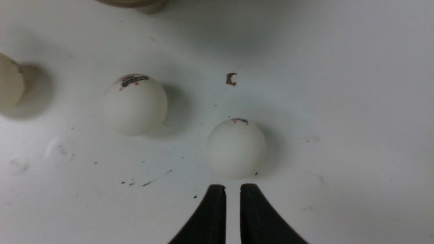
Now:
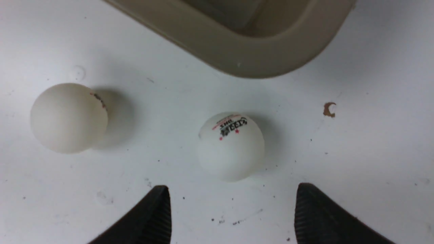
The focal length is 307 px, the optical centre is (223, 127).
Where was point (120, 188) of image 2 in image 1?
[35, 153]
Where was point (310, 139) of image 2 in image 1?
[214, 105]
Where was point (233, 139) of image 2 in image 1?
[132, 91]
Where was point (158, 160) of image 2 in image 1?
[73, 127]
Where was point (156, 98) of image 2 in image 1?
[72, 71]
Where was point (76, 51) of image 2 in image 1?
[2, 32]
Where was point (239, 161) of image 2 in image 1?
[136, 109]
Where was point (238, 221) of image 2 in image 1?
[148, 183]
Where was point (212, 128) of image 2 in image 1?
[115, 83]
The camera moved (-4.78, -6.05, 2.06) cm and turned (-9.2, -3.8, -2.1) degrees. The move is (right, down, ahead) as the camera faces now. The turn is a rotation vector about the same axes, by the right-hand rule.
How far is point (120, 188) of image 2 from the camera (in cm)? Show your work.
Match in image 1: (35, 153)
Lens distortion: small
Without the rotation = (35, 153) rotated by (9.2, 3.8, 2.1) degrees = (62, 97)
Disparity in y = 97 - 188 = -91 px
Pixels from centre = 97 - 127 = -30 px
Depth = (focal length × move down - pixels from centre × move ahead) / disparity = (307 × (-6.05) - (-30) × 2.06) / (-91) = (-1857.35 - (-61.8)) / (-91) = -1795.55 / (-91) = 19.7 cm
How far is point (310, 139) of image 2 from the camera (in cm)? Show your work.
Match in image 1: (214, 105)
Lens distortion: small
Without the rotation = (214, 105) rotated by (9.2, 3.8, 2.1) degrees = (236, 54)
Disparity in y = 54 - 139 = -85 px
Pixels from centre = 54 - 127 = -73 px
Depth = (focal length × move down - pixels from centre × move ahead) / disparity = (307 × (-6.05) - (-73) × 2.06) / (-85) = (-1857.35 - (-150.38)) / (-85) = -1706.97 / (-85) = 20.1 cm
